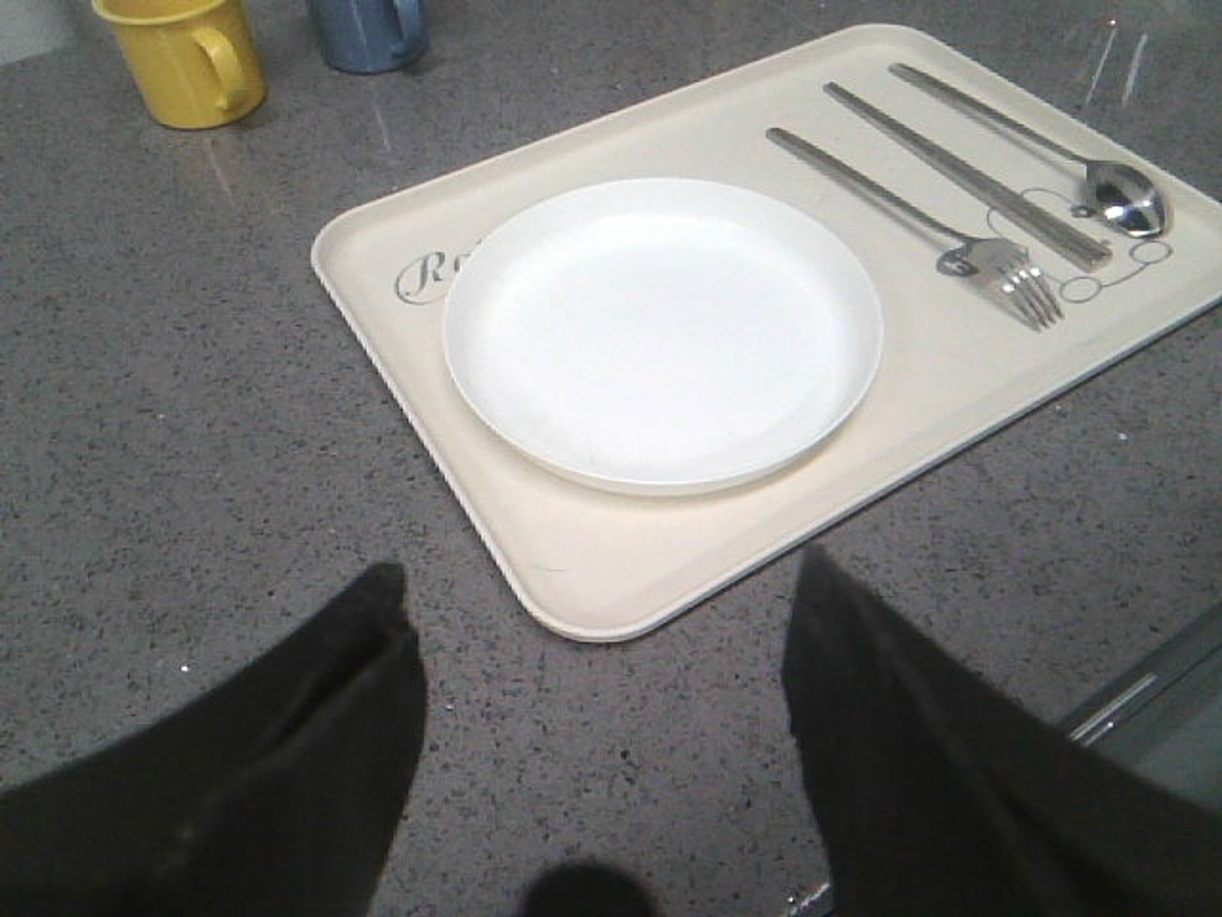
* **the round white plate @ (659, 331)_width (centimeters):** 18.0
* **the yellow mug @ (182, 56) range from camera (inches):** 19.3
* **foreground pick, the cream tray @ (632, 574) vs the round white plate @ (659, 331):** cream tray
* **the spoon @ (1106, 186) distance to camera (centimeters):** 45.5
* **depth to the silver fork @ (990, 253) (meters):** 0.429
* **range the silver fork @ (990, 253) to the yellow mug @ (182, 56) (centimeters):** 41.5
